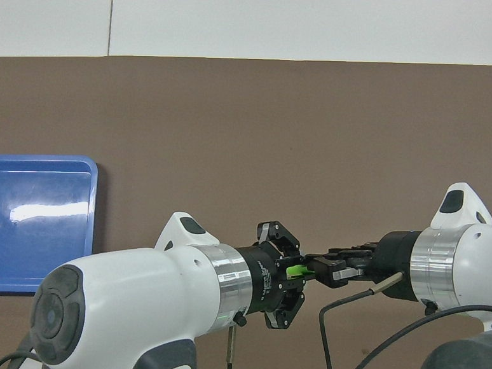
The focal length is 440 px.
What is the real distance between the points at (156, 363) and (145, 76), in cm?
75.1
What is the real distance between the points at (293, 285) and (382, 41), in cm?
65.0
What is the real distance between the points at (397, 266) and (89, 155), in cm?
70.0
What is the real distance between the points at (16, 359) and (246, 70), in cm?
71.5
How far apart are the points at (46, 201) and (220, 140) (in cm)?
37.5
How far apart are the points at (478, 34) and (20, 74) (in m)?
0.990
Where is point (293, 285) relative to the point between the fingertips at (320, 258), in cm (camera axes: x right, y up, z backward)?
-3.7, -3.0, 5.4
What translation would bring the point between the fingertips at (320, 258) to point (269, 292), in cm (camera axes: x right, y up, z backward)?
-6.4, -2.8, 12.5
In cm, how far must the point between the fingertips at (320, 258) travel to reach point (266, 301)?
14.3
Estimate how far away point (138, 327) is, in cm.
33.1
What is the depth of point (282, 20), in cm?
94.8
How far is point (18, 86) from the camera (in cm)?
92.4
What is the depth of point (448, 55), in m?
0.943
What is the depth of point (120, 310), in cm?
31.8
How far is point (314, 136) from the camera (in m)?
0.917
